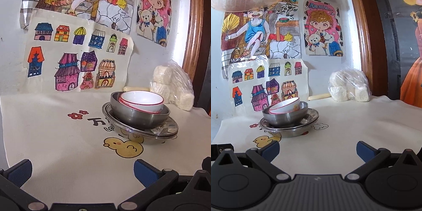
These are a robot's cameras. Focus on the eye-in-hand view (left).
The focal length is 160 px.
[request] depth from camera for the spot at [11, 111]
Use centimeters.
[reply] 28.6 cm
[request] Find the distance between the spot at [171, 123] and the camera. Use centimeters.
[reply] 33.0 cm
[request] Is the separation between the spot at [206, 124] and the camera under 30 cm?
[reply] no
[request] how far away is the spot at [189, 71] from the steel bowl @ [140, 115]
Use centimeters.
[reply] 61.0 cm
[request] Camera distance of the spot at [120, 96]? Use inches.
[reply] 12.5 in
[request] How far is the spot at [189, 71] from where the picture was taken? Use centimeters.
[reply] 71.4 cm
